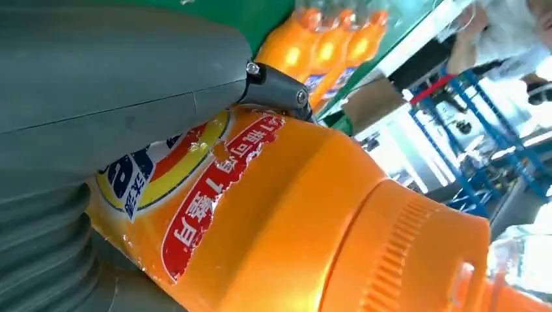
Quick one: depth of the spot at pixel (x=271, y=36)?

about 0.368 m

